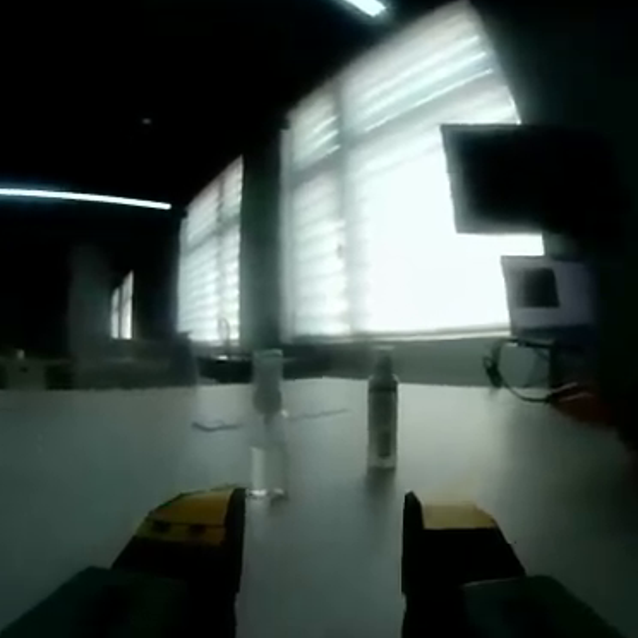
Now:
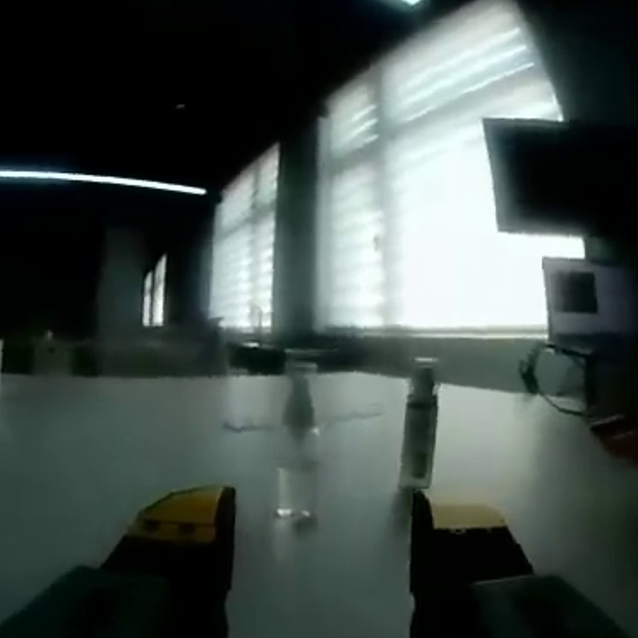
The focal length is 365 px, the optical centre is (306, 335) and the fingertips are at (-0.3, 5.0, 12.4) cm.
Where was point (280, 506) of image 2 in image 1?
[255, 488]
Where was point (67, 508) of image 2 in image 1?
[57, 501]
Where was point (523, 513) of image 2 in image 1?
[500, 500]
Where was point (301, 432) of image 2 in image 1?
[270, 414]
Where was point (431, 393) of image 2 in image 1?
[391, 378]
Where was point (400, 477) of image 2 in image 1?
[367, 459]
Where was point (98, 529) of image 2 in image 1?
[89, 518]
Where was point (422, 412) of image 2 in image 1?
[383, 395]
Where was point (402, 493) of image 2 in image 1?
[369, 473]
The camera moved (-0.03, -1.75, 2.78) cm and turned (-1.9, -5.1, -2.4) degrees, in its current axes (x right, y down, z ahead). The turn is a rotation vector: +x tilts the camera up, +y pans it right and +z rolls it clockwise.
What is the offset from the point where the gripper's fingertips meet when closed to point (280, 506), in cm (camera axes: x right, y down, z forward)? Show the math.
Match in image 1: (255, 488)
Lens distortion: too large to triangulate
Depth by eye: about 27.6 cm
Right of the camera: about -2.1 cm
Down from the camera: about 14.1 cm
From the fingertips = (right, down, depth) - fingertips = (-2.1, 14.1, 27.6) - (-0.3, 5.0, 12.4) = (-1.8, 9.1, 15.2) cm
Between the fingers? no
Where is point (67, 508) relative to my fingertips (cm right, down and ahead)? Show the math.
Match in image 1: (57, 501)
Lens distortion: too large to triangulate
Depth by eye: about 21.8 cm
Right of the camera: about -18.8 cm
Down from the camera: about 13.7 cm
From the fingertips = (right, down, depth) - fingertips = (-18.8, 13.7, 21.8) - (-0.3, 5.0, 12.4) = (-18.5, 8.7, 9.4) cm
Between the fingers? no
